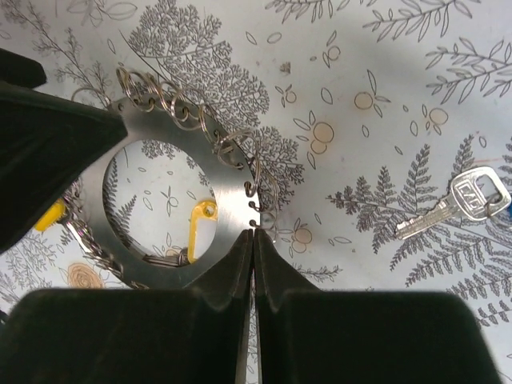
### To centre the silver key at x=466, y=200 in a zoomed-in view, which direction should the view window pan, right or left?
Right

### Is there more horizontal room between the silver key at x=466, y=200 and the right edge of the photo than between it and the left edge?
No

